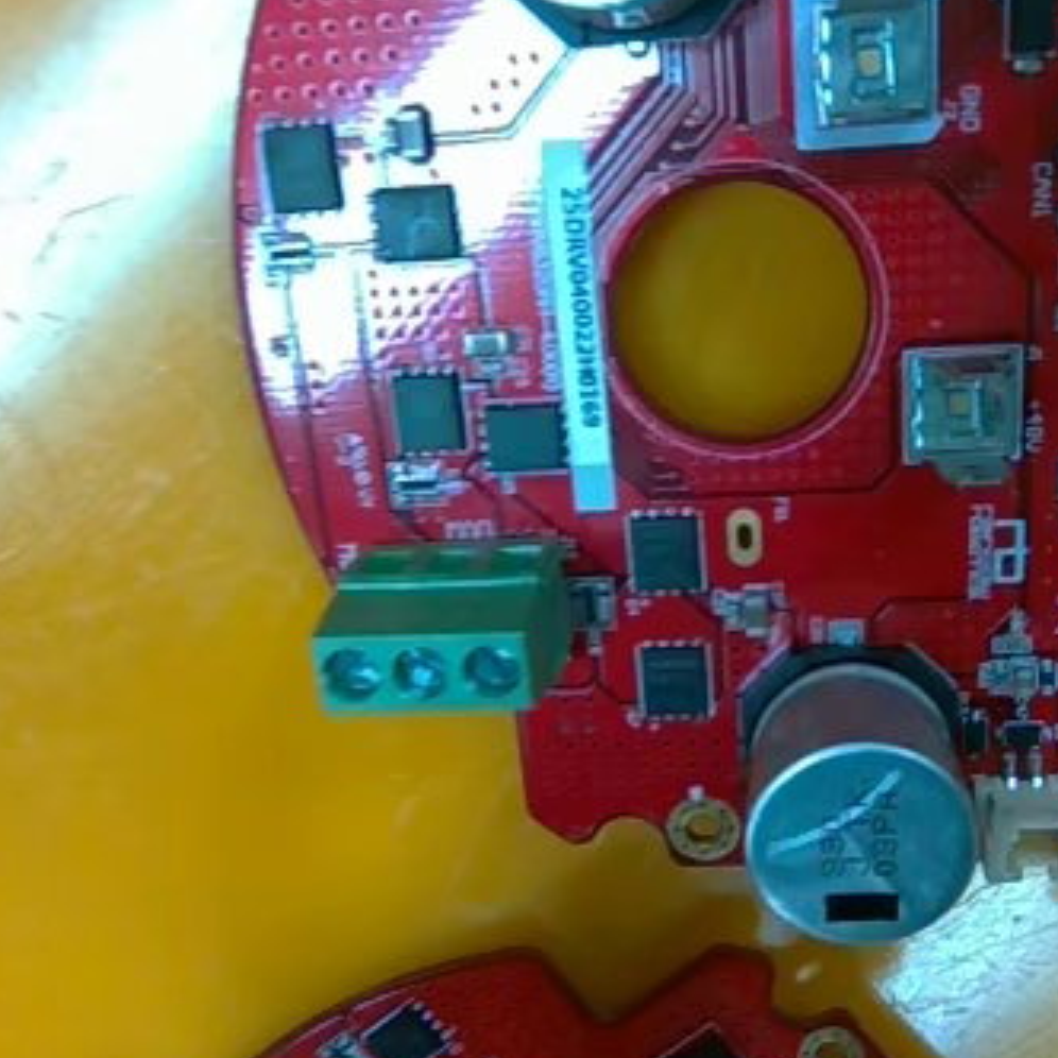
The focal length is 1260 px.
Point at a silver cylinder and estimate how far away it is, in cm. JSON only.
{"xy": [852, 798], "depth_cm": 8.5}
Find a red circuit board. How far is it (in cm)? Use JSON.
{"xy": [967, 234], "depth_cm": 8.7}
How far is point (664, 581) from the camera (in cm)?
9.8
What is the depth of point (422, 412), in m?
0.094
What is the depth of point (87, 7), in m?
0.087
